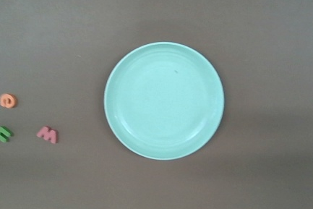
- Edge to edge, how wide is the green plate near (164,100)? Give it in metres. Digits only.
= 0.20
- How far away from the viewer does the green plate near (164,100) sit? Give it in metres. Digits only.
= 0.48
